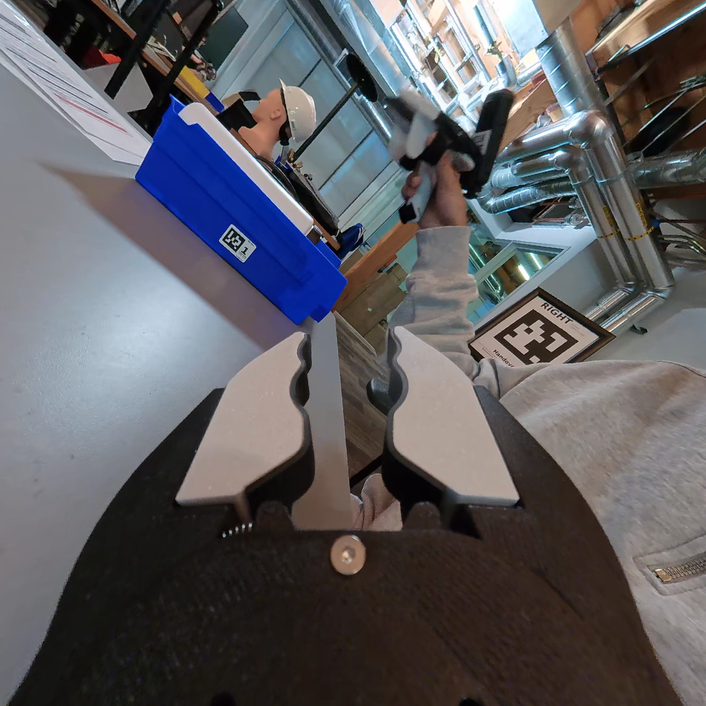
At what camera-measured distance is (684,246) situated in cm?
248.4

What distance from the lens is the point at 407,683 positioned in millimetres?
38

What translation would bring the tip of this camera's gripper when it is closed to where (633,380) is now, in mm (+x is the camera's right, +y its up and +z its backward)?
(289, -37, -159)

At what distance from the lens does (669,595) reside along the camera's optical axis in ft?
0.64

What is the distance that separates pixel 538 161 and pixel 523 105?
45.4 cm

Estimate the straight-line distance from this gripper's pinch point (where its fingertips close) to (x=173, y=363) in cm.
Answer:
13.4

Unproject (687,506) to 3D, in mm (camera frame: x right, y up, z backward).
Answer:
(247, -114, -219)

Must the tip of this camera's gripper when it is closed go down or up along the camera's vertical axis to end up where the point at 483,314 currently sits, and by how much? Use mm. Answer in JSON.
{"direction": "up", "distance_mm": 577}

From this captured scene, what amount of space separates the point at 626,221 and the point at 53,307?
10.567 ft

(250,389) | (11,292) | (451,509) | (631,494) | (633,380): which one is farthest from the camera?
(633,380)

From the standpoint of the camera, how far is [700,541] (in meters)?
0.20

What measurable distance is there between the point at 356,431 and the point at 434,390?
2.23 metres

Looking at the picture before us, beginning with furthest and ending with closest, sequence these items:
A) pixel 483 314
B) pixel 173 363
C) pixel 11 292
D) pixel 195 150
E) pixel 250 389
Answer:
pixel 483 314
pixel 195 150
pixel 173 363
pixel 11 292
pixel 250 389

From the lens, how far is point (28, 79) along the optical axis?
1.054 ft

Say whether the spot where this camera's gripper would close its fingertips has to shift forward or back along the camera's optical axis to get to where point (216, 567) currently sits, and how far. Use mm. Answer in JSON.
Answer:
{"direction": "back", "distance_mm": 96}

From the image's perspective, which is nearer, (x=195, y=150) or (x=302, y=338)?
(x=302, y=338)

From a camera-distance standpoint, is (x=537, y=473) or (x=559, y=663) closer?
(x=559, y=663)

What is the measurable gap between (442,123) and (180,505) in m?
0.47

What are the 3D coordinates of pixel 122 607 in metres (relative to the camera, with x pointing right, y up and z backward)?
(-0.037, -0.041, -0.047)

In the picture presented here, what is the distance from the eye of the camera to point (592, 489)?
255mm

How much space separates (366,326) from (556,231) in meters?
2.80

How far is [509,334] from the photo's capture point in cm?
88.0

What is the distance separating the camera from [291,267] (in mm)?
405

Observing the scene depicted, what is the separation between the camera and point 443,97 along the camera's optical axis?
380.0cm

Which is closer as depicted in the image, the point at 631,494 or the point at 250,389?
the point at 250,389

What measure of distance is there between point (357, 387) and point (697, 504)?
288.3 cm

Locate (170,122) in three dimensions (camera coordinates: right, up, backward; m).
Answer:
(-0.203, 0.256, -0.329)
